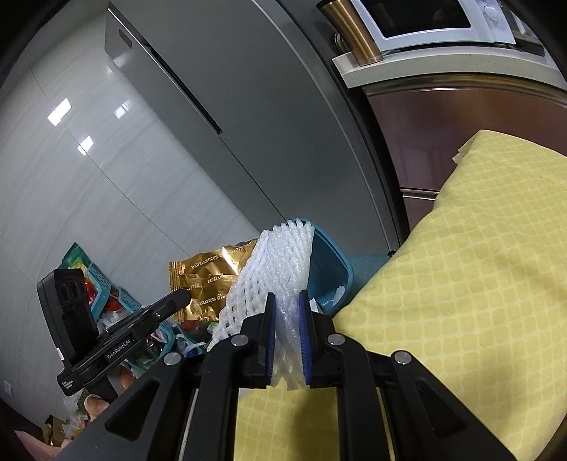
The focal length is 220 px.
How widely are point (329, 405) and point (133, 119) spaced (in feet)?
4.319

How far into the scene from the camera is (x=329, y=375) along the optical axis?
0.065m

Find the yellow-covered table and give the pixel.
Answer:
[478, 266]

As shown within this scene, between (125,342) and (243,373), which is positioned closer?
(243,373)

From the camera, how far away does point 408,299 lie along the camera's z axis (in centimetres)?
12.6

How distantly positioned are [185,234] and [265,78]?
0.953m

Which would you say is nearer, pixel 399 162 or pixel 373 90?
pixel 373 90

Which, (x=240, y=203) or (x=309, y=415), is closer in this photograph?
(x=309, y=415)

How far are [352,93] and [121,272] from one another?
129.3 centimetres

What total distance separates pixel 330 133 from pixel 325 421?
0.536 m

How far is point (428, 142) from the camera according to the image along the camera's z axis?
398 mm

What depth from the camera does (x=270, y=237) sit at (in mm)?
175

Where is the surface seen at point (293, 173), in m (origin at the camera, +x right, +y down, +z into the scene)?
(0.029, -0.238, 0.695)

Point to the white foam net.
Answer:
(273, 269)

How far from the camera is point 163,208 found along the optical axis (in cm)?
102.7

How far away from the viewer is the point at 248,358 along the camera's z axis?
2.89 inches

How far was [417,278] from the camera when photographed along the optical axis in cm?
13.0

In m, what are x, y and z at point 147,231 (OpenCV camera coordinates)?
(-0.734, -0.075, 1.001)

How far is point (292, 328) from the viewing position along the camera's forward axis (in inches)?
4.70
